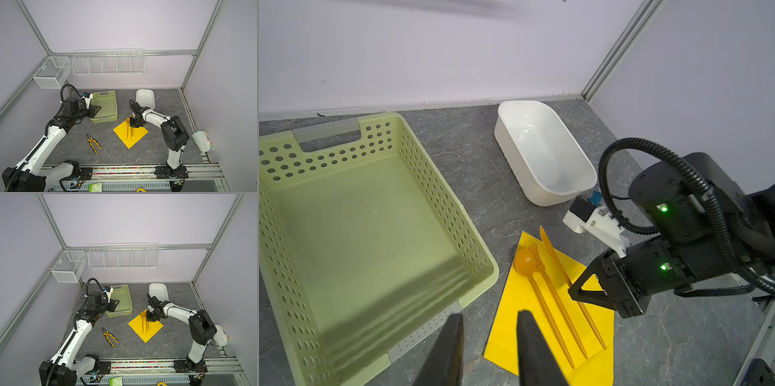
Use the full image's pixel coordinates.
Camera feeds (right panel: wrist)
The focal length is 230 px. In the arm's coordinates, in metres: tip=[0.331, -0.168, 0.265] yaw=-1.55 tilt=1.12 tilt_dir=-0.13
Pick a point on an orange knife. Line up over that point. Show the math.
Orange knife: pixel (551, 250)
Going straight down, the gripper lands at: (427, 360)
Offset right in the image ≈ 0.204 m
Offset up in the image ≈ 0.160 m
Image right, in the arm's axes = (cos(yaw), sin(yaw)) = (cos(-1.55), sin(-1.55)) = (0.021, -1.000)
Image up, in the arm's axes = (-sin(yaw), cos(yaw)) = (1.000, 0.021)
Move = offset right × image right + offset up × image up = 0.204 × (0.021, -1.000) + 0.160 × (1.000, 0.021) = (0.164, -0.201) m
Goal = tip + move = (0.331, -0.168) + (0.164, -0.201) = (0.495, -0.369) m
Distance to move = √(0.164² + (-0.201)²) = 0.259 m
Lined up before the move (within 0.02 m)? 0.259 ≥ 0.02, so no
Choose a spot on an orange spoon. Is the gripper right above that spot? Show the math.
Orange spoon: pixel (524, 261)
Going straight down, the gripper lands at: (427, 360)
Offset right in the image ≈ 0.139 m
Offset up in the image ≈ 0.127 m
Image right, in the arm's axes = (cos(yaw), sin(yaw)) = (cos(-1.55), sin(-1.55)) = (0.021, -1.000)
Image up, in the arm's axes = (-sin(yaw), cos(yaw)) = (1.000, 0.021)
Move = offset right × image right + offset up × image up = 0.139 × (0.021, -1.000) + 0.127 × (1.000, 0.021) = (0.130, -0.136) m
Goal = tip + move = (0.331, -0.168) + (0.130, -0.136) = (0.461, -0.304) m
Distance to move = √(0.130² + (-0.136)²) = 0.188 m
Lined up (within 0.02 m)? 0.188 ≥ 0.02, so no
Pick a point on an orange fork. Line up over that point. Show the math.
Orange fork: pixel (560, 305)
Going straight down, the gripper lands at: (427, 360)
Offset right in the image ≈ 0.204 m
Offset up in the image ≈ 0.070 m
Image right, in the arm's axes = (cos(yaw), sin(yaw)) = (cos(-1.55), sin(-1.55)) = (0.021, -1.000)
Image up, in the arm's axes = (-sin(yaw), cos(yaw)) = (1.000, 0.021)
Move = offset right × image right + offset up × image up = 0.204 × (0.021, -1.000) + 0.070 × (1.000, 0.021) = (0.074, -0.203) m
Goal = tip + move = (0.331, -0.168) + (0.074, -0.203) = (0.405, -0.371) m
Distance to move = √(0.074² + (-0.203)²) = 0.216 m
Lined up before the move (within 0.02 m)? 0.216 ≥ 0.02, so no
